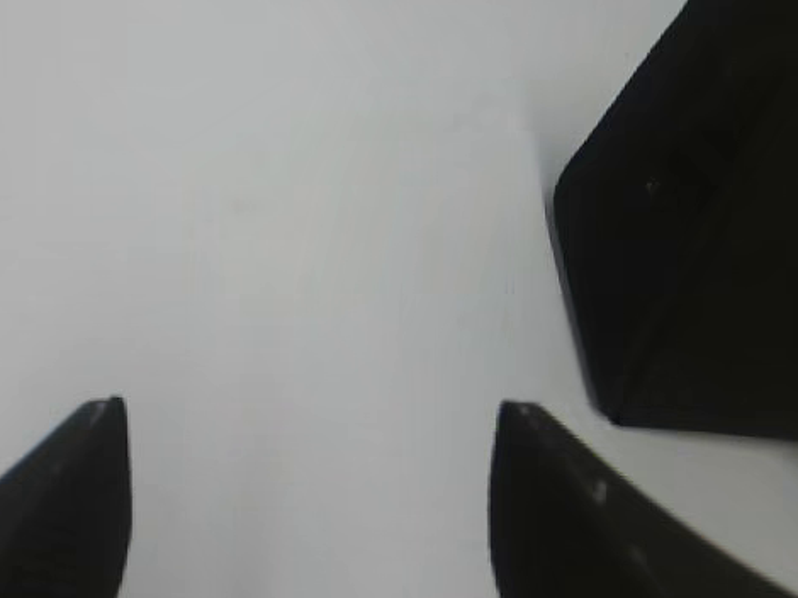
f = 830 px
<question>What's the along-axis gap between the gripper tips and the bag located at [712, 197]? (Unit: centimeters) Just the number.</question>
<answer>21.2</answer>
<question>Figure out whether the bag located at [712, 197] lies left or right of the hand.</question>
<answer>right</answer>
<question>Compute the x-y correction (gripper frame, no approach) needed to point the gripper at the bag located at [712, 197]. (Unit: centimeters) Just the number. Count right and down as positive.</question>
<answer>16.0, 3.0</answer>
